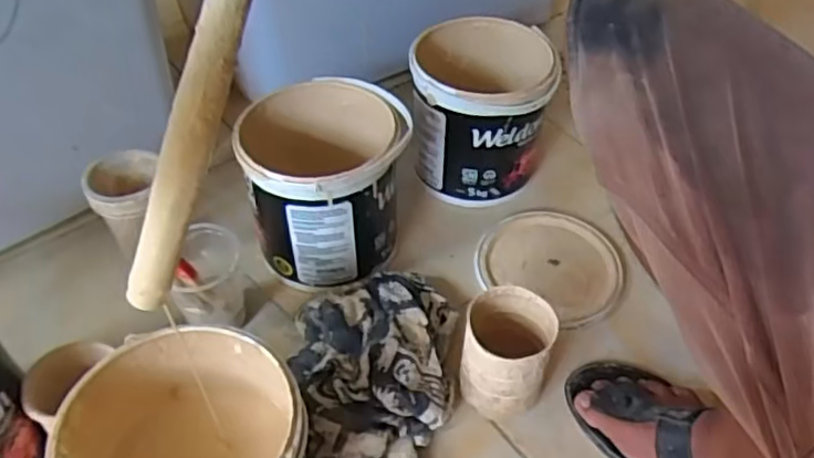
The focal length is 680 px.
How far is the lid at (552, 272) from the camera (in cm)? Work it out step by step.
Edge pixels: (483, 234), (617, 302)
True size: about 18.8 cm
Apparent size = sqrt((617 - 483)^2 + (302 - 234)^2) = 150 px
Depth = focal length * true size / apparent size = 680 * 18.8 / 150 = 85.2 cm
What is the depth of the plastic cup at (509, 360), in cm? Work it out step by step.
Edge pixels: (505, 284), (505, 417)
True size: about 13.5 cm
Apparent size = 417 - 284 = 133 px
Depth = focal length * true size / apparent size = 680 * 13.5 / 133 = 69.0 cm
